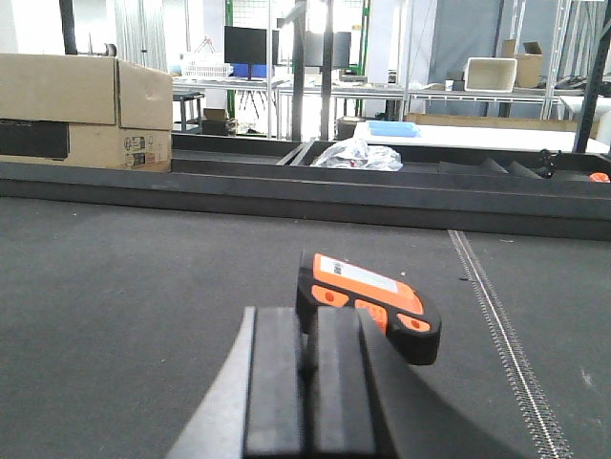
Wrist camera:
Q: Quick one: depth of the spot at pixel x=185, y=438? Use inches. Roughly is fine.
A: about 3in
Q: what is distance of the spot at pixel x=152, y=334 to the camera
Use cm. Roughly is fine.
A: about 57cm
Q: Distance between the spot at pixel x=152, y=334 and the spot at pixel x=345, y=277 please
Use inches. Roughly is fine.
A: about 13in
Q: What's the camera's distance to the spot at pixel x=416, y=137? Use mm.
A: about 2190mm
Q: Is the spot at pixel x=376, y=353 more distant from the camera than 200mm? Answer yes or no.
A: no
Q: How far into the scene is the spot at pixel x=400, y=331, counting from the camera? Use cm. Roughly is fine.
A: about 30cm
